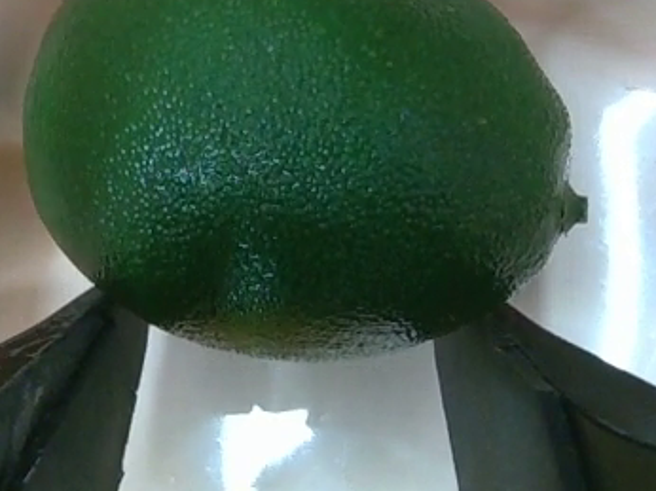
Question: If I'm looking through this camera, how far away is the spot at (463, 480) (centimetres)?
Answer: 13.3 centimetres

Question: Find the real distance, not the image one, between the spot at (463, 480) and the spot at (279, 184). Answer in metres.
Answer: 0.067 metres

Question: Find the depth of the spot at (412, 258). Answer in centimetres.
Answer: 10.2 centimetres

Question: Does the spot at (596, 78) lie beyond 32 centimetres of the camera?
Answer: No

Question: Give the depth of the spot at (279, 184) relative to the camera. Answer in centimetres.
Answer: 9.8 centimetres

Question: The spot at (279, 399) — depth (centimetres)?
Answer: 16.6 centimetres

